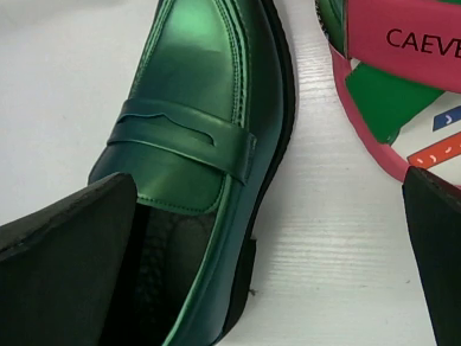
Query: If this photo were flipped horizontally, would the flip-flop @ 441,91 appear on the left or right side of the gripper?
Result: Left.
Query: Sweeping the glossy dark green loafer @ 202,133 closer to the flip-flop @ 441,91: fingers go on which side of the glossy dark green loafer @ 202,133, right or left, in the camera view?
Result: Left.
